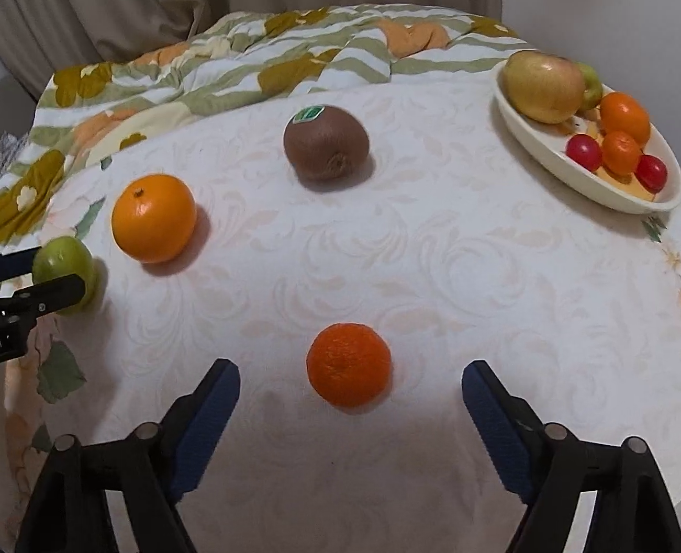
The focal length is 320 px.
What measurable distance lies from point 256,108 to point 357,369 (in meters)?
0.25

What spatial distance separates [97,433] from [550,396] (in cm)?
26.2

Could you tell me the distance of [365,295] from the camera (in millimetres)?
166

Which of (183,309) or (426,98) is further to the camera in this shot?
(426,98)

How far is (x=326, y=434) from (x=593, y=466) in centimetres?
11.3

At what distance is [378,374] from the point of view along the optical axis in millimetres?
125

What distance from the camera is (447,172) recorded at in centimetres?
20.1

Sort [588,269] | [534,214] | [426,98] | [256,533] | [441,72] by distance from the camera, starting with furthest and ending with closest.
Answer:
[441,72], [426,98], [534,214], [588,269], [256,533]

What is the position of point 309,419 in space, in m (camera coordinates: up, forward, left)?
(-0.067, 0.140, 0.015)

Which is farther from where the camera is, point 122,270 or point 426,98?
point 426,98

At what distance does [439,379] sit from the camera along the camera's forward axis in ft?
0.47

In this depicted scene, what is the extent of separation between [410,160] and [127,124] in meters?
0.69

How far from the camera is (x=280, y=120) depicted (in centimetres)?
24.6

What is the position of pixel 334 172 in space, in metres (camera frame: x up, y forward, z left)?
(0.063, 0.188, 0.004)

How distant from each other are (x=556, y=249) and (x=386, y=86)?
0.21m

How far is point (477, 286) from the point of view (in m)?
0.16

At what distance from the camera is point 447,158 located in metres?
0.21

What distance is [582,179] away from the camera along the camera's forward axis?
0.509ft

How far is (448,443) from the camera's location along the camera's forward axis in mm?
127

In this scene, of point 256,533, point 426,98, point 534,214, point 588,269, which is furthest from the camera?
point 426,98

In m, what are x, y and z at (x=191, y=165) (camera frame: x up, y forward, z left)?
(0.091, 0.233, 0.123)

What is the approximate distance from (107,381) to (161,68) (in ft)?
3.10

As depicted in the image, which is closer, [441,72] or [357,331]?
[357,331]
